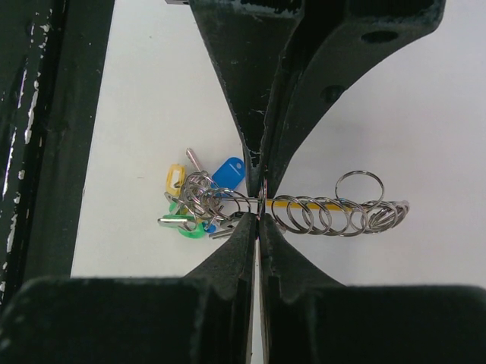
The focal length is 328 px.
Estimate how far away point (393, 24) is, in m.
0.066
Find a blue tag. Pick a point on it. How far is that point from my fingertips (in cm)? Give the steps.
Where the fingertips would meet: pixel (255, 219), depth ≈ 14.9 cm
Blue tag: pixel (227, 172), depth ≈ 28.7 cm
Ahead = object depth - fingertip depth = 28.7 - 14.9 = 13.8 cm
Right of the fingertips ≈ -2.6 cm
Down from the fingertips ≈ -2.6 cm
Distance = √(ahead² + right² + down²) = √(13.8² + (-2.6)² + (-2.6)²) = 14.3 cm
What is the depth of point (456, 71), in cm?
40.6
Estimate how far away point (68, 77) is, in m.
0.256
